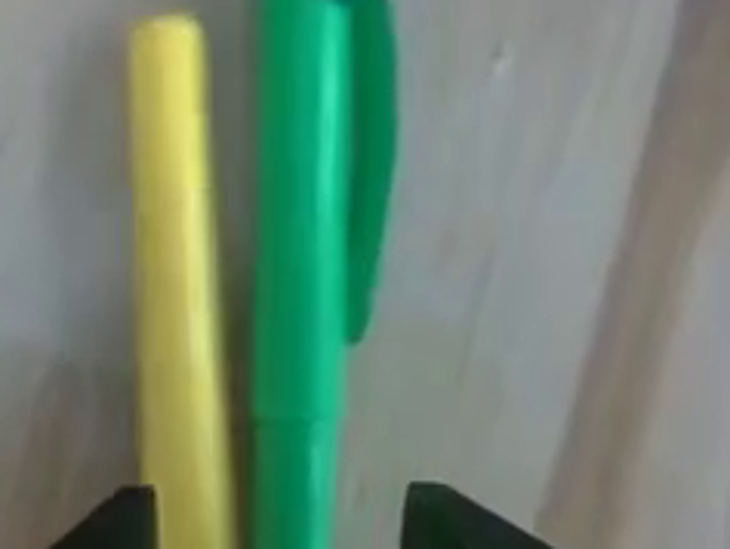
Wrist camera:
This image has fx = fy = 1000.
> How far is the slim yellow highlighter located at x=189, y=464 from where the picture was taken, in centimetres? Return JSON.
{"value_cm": 11.5}
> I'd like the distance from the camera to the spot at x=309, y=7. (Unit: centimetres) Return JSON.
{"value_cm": 12.3}
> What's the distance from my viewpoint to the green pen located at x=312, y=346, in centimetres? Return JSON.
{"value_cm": 12.0}
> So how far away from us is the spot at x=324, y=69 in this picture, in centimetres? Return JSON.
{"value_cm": 12.3}
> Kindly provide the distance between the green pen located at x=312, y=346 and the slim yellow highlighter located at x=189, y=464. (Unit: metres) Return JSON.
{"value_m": 0.020}
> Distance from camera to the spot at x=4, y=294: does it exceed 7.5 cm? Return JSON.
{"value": true}
